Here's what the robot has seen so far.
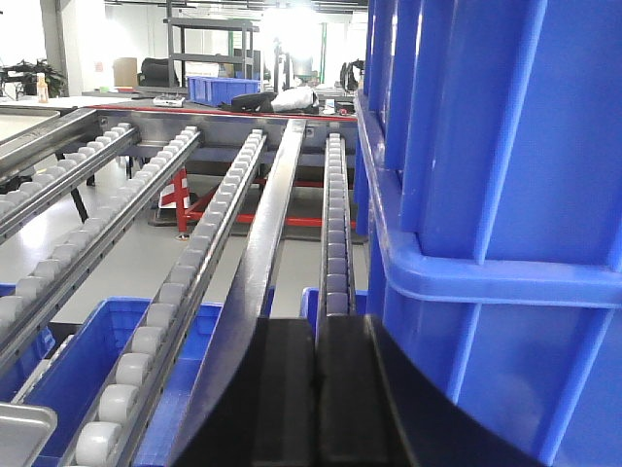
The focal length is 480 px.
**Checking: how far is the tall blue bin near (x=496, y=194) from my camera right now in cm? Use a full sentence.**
The camera depth at the tall blue bin near (x=496, y=194) is 22 centimeters.

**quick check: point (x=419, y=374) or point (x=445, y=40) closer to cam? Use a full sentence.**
Between point (x=445, y=40) and point (x=419, y=374), the nearer to the camera turns out to be point (x=419, y=374).

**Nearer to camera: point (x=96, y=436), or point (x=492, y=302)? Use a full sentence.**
Of point (x=96, y=436) and point (x=492, y=302), the lower depth value goes to point (x=492, y=302).

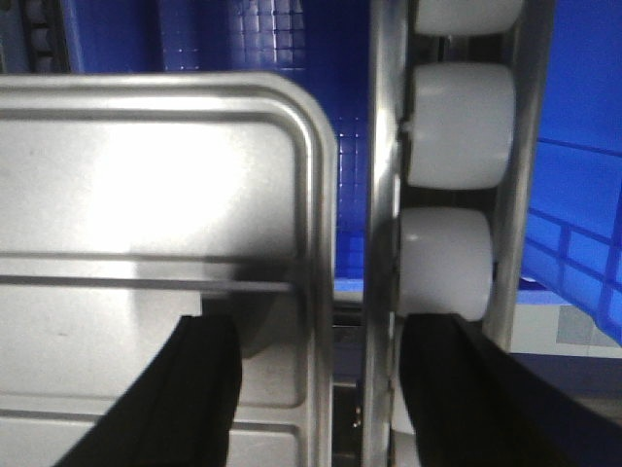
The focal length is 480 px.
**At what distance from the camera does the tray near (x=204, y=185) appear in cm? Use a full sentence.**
The z-distance from the camera to the tray near (x=204, y=185) is 12 centimeters.

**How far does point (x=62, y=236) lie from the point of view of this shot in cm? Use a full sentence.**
The distance between the camera and point (x=62, y=236) comes out to 13 centimeters.

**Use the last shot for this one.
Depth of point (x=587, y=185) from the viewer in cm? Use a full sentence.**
The z-distance from the camera to point (x=587, y=185) is 35 centimeters.

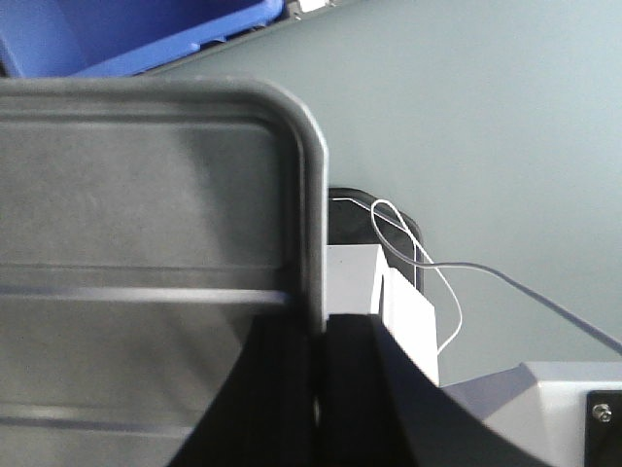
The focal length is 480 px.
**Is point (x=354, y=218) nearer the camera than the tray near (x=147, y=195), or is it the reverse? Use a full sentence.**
Of point (x=354, y=218) and the tray near (x=147, y=195), nearest the camera position is the tray near (x=147, y=195).

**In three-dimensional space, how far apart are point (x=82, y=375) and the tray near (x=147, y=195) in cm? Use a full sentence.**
The distance of point (x=82, y=375) from the tray near (x=147, y=195) is about 6 centimeters.

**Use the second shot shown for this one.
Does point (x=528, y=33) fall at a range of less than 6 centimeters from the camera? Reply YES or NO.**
NO

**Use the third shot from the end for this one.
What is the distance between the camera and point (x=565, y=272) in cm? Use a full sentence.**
Point (x=565, y=272) sits 23 centimeters from the camera.

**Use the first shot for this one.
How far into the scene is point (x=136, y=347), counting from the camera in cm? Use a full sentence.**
The z-distance from the camera to point (x=136, y=347) is 42 centimeters.

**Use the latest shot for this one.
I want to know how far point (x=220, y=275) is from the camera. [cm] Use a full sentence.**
Point (x=220, y=275) is at a depth of 12 centimeters.

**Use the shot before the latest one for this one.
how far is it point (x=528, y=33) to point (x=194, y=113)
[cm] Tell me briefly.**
Straight-line distance, point (x=528, y=33) to point (x=194, y=113): 8 centimeters.

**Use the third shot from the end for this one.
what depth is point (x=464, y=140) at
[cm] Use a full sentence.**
Measured from the camera, point (x=464, y=140) is 22 centimeters away.

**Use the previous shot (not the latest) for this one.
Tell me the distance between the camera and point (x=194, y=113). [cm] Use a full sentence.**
The distance between the camera and point (x=194, y=113) comes out to 11 centimeters.

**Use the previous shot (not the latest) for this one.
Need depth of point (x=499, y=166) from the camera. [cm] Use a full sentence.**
In camera coordinates, point (x=499, y=166) has a depth of 11 centimeters.

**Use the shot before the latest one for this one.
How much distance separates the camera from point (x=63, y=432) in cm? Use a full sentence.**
The distance between the camera and point (x=63, y=432) comes out to 14 centimeters.

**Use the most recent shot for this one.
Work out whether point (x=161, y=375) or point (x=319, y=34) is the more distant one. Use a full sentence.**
For point (x=161, y=375) versus point (x=319, y=34), the deeper object is point (x=319, y=34).

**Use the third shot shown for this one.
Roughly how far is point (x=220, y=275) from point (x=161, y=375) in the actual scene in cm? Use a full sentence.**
A string stretched from point (x=220, y=275) to point (x=161, y=375) would measure 3 centimeters.

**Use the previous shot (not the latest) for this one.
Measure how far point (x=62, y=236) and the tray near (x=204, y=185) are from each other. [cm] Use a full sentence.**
The straight-line distance between point (x=62, y=236) and the tray near (x=204, y=185) is 4 centimeters.

